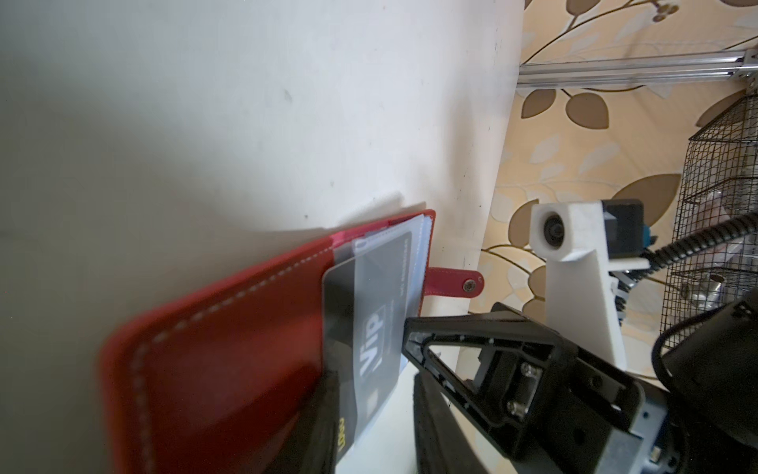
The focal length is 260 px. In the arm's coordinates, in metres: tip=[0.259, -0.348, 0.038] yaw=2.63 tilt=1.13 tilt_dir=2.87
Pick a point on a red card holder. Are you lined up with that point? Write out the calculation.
Red card holder: pixel (211, 367)
Spot straight below the gripper: (334, 368)
Gap right in the image ≈ -0.044 m
Gap up in the image ≈ 0.033 m
Image right, in the arm's axes = (cos(yaw), sin(yaw)) = (cos(2.63), sin(2.63)) = (-0.872, 0.490)
Image up, in the arm's axes = (-sin(yaw), cos(yaw)) = (-0.490, -0.872)
Move = gap right * image right + gap up * image up = -0.044 * (-0.872, 0.490) + 0.033 * (-0.490, -0.872) = (0.022, -0.050) m
Target = tip + move = (0.259, -0.348) + (0.022, -0.050) = (0.281, -0.398) m
Distance to move = sqrt(0.022^2 + (-0.050)^2) = 0.055 m
Lined up (within 0.02 m)? 0.055 >= 0.02, so no
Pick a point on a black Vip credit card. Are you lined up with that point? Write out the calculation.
Black Vip credit card: pixel (367, 283)
Spot straight below the gripper: (334, 368)
Gap right in the image ≈ 0.021 m
Gap up in the image ≈ 0.026 m
Image right, in the arm's axes = (cos(yaw), sin(yaw)) = (cos(2.63), sin(2.63)) = (-0.872, 0.490)
Image up, in the arm's axes = (-sin(yaw), cos(yaw)) = (-0.490, -0.872)
Move = gap right * image right + gap up * image up = 0.021 * (-0.872, 0.490) + 0.026 * (-0.490, -0.872) = (-0.031, -0.012) m
Target = tip + move = (0.259, -0.348) + (-0.031, -0.012) = (0.228, -0.360) m
Distance to move = sqrt((-0.031)^2 + (-0.012)^2) = 0.033 m
Lined up (within 0.02 m)? 0.033 >= 0.02, so no
